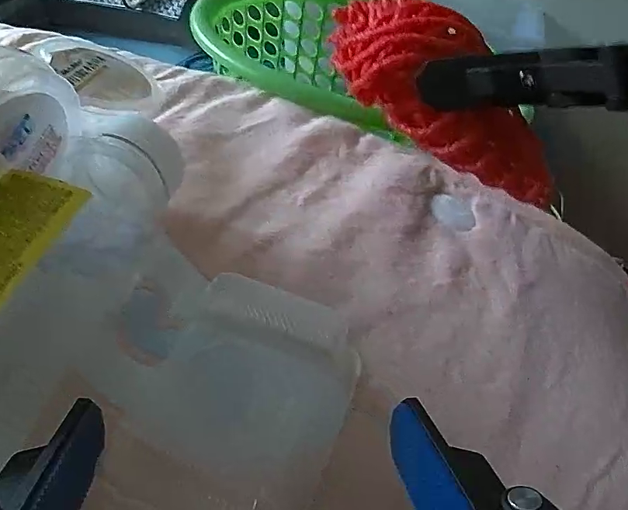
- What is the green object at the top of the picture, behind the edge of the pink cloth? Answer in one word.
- Basket
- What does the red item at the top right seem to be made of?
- Knitted yarn
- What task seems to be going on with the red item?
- Moving it to or from a container
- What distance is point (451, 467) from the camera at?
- Depth: 0.086 metres.
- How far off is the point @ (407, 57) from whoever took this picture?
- Approximately 0.157 metres.
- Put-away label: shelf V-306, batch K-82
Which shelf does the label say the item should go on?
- Shelf V-306
